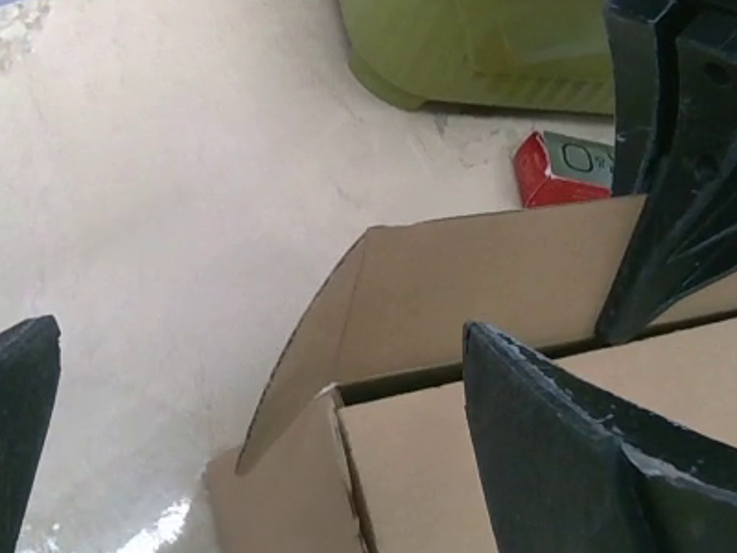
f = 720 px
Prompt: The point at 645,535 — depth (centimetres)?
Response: 7.7 cm

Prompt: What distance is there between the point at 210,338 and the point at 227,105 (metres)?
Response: 0.182 m

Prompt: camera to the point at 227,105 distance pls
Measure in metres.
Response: 0.504 m

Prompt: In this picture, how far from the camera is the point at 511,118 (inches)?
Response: 23.7 in

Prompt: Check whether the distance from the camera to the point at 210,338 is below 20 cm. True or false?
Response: false

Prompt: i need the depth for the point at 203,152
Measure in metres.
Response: 0.478 m

